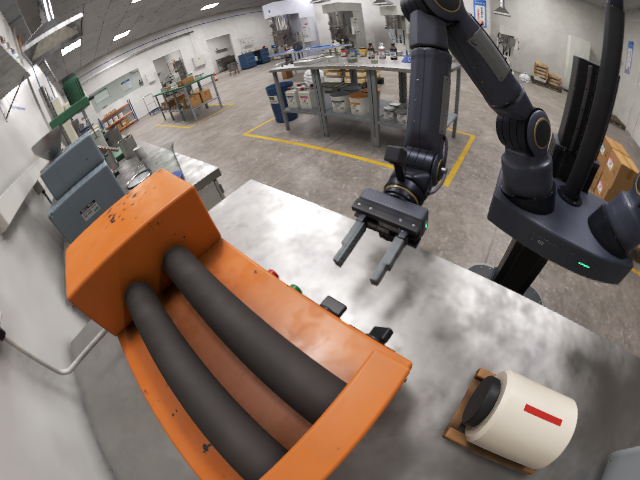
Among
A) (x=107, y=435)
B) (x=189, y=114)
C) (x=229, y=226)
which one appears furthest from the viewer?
(x=189, y=114)

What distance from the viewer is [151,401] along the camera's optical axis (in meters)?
0.234

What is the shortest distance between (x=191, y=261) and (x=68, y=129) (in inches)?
102.80

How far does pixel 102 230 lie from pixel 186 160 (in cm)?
75.2

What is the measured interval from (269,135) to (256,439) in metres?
3.427

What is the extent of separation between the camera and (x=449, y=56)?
1.007 feet

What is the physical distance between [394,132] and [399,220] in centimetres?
273.4

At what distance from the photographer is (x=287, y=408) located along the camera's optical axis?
0.739 ft

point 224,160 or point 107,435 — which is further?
point 224,160

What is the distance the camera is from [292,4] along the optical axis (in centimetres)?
689.2

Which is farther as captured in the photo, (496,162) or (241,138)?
(241,138)

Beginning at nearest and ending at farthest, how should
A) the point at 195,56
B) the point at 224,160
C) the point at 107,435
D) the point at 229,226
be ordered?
the point at 107,435 < the point at 229,226 < the point at 224,160 < the point at 195,56

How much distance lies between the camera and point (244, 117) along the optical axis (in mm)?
4033

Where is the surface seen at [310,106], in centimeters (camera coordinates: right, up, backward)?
(-11.1, 156.2, -273.2)

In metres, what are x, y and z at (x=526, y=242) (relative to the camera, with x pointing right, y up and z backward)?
(0.501, -0.006, -0.484)

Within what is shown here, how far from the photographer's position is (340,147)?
8.488 feet

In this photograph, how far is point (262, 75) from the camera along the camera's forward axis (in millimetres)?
7637

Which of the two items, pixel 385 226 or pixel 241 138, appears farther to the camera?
pixel 241 138

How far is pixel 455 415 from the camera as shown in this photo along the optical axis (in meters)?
0.251

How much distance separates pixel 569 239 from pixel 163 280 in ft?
2.677

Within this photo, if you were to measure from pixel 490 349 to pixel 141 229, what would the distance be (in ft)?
1.755

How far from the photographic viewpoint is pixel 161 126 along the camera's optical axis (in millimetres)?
5498

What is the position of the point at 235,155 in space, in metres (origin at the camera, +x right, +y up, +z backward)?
(-1.033, 1.033, -2.913)
